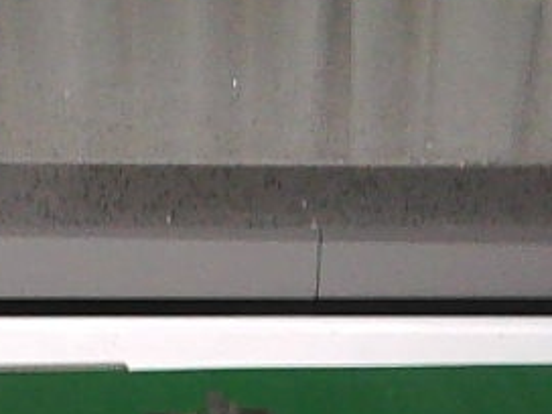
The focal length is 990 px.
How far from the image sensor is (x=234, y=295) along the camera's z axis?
23.89 inches

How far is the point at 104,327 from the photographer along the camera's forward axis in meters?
0.583

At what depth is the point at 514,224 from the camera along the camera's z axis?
592 millimetres

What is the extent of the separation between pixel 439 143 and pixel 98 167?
0.206 metres

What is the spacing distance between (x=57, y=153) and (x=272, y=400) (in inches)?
9.89

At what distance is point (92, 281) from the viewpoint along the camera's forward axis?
1.952ft

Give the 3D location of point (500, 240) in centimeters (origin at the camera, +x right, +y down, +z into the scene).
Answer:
(13.2, 2.0, 60.2)

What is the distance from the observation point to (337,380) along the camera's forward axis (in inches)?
15.72

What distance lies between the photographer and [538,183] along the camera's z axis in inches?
22.92

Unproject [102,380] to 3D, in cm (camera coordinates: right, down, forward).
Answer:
(-6.9, 6.9, 39.0)

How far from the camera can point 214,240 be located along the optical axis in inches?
23.17

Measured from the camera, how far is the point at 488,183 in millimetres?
580

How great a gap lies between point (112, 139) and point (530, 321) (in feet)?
0.901

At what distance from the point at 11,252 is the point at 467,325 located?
0.276 metres

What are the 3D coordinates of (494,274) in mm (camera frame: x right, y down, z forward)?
(131, 41, 614)

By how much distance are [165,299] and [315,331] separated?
95mm

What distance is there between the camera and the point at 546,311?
0.626m

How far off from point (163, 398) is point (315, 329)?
220 millimetres
